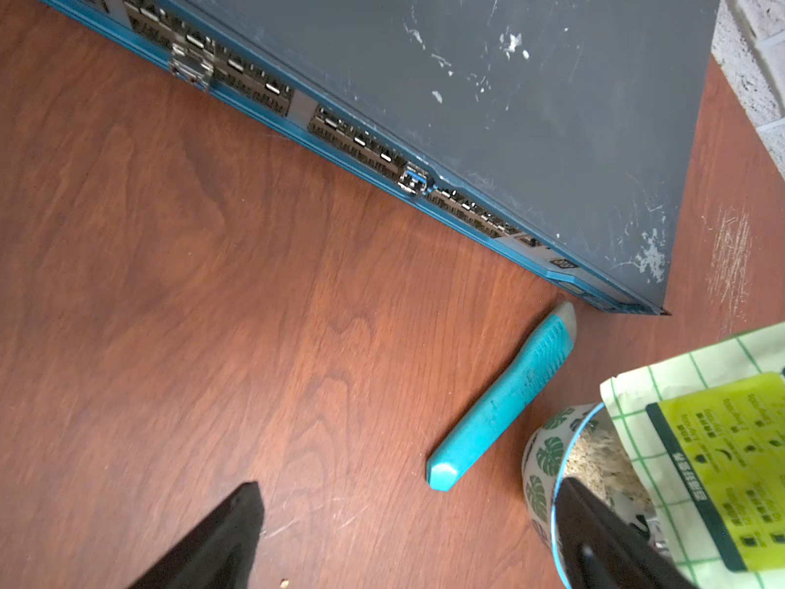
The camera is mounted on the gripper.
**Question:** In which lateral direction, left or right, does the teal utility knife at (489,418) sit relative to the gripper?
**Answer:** right

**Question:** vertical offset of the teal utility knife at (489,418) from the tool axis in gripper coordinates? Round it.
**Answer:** 7 cm down

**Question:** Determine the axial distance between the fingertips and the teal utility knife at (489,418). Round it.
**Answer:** approximately 10 cm

